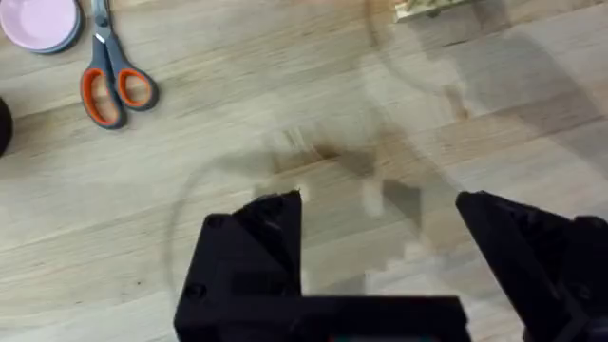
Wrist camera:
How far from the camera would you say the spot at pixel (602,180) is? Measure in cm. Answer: It's about 41.0 cm away.
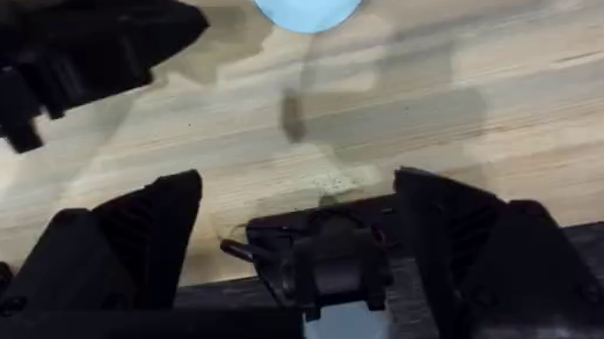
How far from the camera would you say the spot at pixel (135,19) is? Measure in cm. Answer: It's about 21.8 cm away.
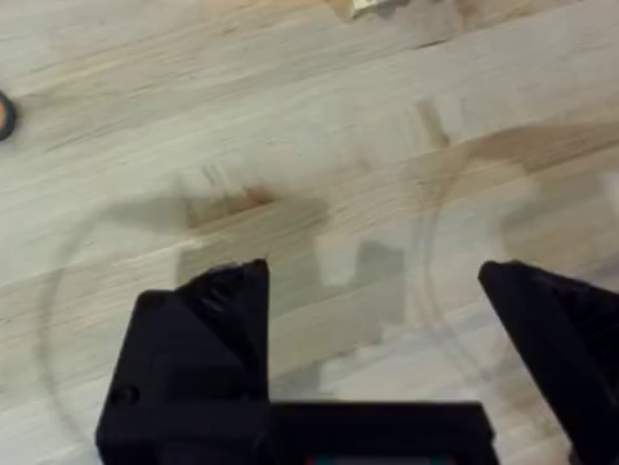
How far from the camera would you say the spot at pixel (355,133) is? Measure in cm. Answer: It's about 40.6 cm away.
